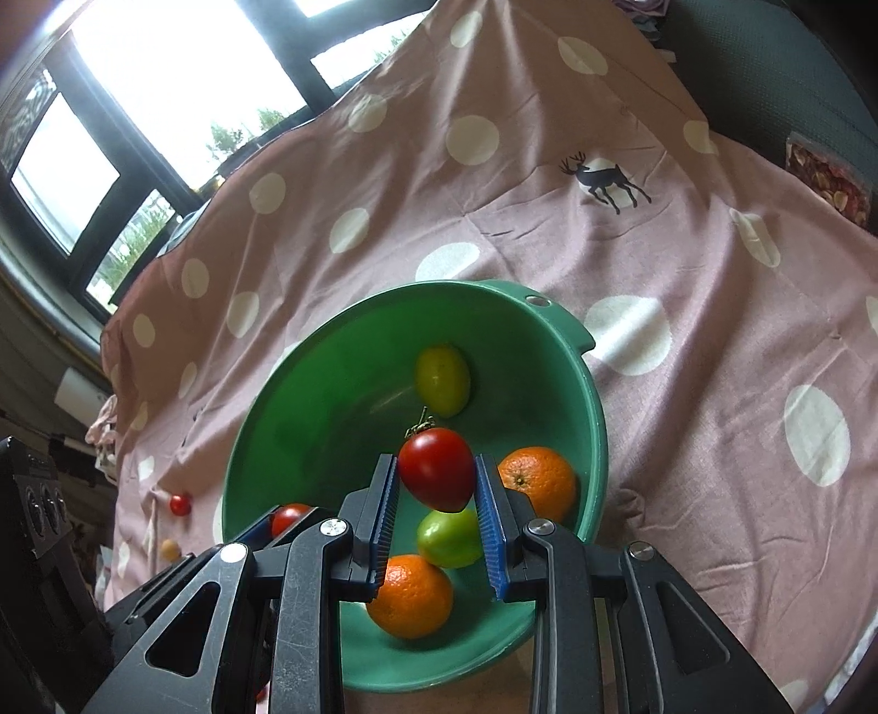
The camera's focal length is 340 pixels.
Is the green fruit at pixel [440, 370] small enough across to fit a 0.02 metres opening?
no

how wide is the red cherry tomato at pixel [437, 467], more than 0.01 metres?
yes

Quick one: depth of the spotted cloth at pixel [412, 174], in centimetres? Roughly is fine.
38 centimetres, roughly.

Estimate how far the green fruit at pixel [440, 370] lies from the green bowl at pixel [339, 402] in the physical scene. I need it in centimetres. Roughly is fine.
Around 8 centimetres.

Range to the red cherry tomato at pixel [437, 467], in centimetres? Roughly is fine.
About 11 centimetres from the camera.

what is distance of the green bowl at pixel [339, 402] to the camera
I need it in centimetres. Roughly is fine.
I'd say 24 centimetres.

